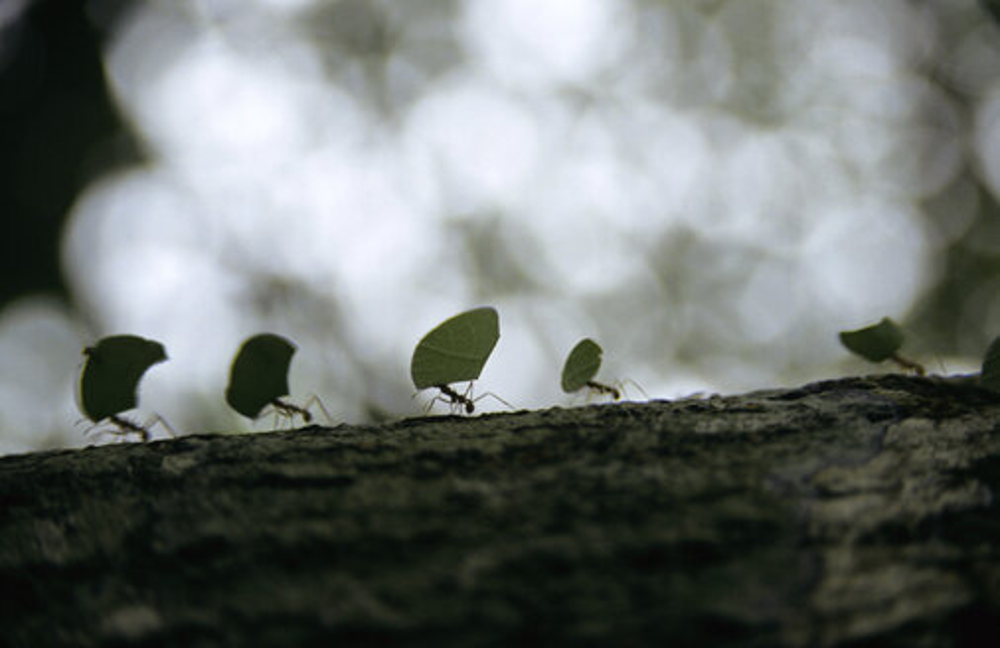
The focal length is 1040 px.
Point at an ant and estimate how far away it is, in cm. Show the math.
Location: (131, 427)
Opposite edges: (83, 431), (172, 429)
Apparent size = sqrt((172 - 83)^2 + (431 - 429)^2) = 89 px
Physical size ≈ 1.7 cm
Depth = focal length * physical size / apparent size = 1040 * 1.7 / 89 = 19.9 cm
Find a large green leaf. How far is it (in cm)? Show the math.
Location: (455, 348)
Opposite edges: (414, 382), (497, 317)
Apparent size = sqrt((497 - 414)^2 + (382 - 317)^2) = 105 px
Physical size ≈ 1.7 cm
Depth = focal length * physical size / apparent size = 1040 * 1.7 / 105 = 16.8 cm
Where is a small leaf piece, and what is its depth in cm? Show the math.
Location: (115, 374)
Opposite edges: (83, 411), (145, 338)
Apparent size = sqrt((145 - 83)^2 + (411 - 338)^2) = 96 px
Physical size ≈ 1.5 cm
Depth = focal length * physical size / apparent size = 1040 * 1.5 / 96 = 16.2 cm
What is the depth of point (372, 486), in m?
0.130
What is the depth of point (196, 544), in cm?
12.4
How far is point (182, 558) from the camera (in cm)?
12.3
